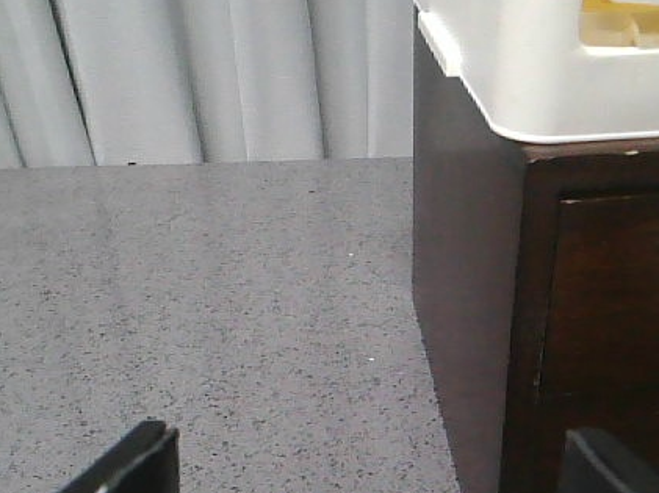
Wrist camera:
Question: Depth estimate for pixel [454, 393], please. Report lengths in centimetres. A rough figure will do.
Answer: 38 centimetres

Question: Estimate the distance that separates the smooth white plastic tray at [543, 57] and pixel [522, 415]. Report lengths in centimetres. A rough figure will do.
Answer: 13 centimetres

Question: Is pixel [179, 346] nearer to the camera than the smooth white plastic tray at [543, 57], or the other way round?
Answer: the smooth white plastic tray at [543, 57]

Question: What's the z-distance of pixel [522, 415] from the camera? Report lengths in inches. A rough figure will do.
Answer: 11 inches

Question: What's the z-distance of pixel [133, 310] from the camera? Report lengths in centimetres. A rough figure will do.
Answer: 55 centimetres

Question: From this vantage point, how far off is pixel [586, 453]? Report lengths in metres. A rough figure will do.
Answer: 0.10 metres

